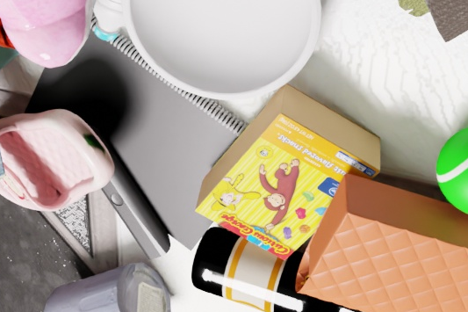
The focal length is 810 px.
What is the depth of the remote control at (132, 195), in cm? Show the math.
Edge pixels: (107, 147), (170, 245)
True span across the view ≈ 10.9 cm
Apparent span = √((170 - 107)² + (245 - 147)²) = 117 px
Distance = focal length × true span / apparent span = 810 × 10.9 / 117 = 75.5 cm
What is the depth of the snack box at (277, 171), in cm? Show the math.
Edge pixels: (341, 114), (238, 235)
True span across the view ≈ 12.7 cm
Apparent span = √((341 - 238)² + (235 - 114)²) = 159 px
Distance = focal length × true span / apparent span = 810 × 12.7 / 159 = 64.7 cm
